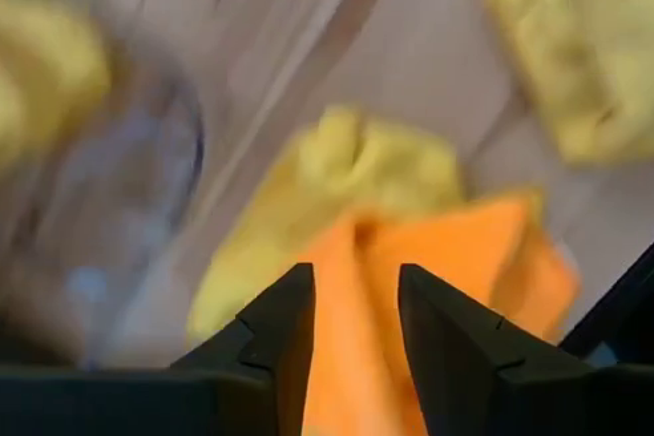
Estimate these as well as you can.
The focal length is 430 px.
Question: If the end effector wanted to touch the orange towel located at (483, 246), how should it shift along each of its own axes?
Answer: 2.5 inches right, 1.0 inches down and 3.2 inches forward.

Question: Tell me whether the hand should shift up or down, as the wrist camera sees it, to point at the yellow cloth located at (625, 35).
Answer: up

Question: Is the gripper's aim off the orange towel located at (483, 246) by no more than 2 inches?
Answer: Nope.

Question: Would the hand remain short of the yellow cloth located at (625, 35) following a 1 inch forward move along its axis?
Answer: Yep.

